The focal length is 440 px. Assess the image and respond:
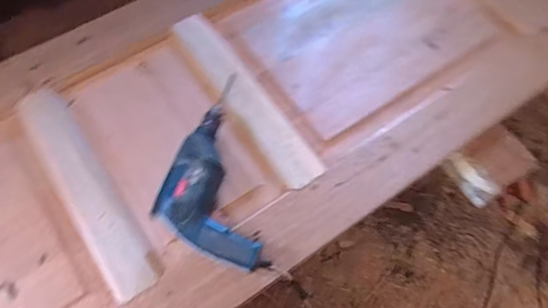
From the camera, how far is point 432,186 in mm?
1631

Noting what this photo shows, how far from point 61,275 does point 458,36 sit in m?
0.832

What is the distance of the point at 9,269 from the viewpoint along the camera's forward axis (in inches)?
25.98

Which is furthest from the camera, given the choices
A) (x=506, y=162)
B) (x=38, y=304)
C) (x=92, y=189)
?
(x=506, y=162)

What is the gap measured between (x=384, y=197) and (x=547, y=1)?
600 millimetres

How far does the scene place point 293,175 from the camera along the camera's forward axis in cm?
73.4

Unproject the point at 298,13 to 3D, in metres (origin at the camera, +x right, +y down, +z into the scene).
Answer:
(0.051, -0.292, 0.913)

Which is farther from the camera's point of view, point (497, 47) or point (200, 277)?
point (497, 47)

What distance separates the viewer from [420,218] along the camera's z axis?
160.8cm

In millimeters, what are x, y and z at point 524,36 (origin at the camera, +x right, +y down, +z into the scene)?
(501, -234, 879)

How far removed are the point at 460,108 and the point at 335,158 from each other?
0.824 feet

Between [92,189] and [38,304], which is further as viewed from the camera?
[92,189]

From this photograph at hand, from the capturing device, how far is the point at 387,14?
2.972 feet

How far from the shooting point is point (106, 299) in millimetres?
640

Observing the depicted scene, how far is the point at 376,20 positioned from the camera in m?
0.898

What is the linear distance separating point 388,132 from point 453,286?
0.975m

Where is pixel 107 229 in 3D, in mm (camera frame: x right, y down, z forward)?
(-259, 117, 685)

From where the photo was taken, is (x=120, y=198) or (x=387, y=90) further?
(x=387, y=90)

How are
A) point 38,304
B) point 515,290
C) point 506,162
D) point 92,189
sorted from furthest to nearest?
point 515,290 → point 506,162 → point 92,189 → point 38,304

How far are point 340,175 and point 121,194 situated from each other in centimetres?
35.8

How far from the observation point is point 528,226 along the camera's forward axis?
159.9 centimetres

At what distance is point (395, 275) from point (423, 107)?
2.907 feet

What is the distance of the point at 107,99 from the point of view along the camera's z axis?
80.5 cm
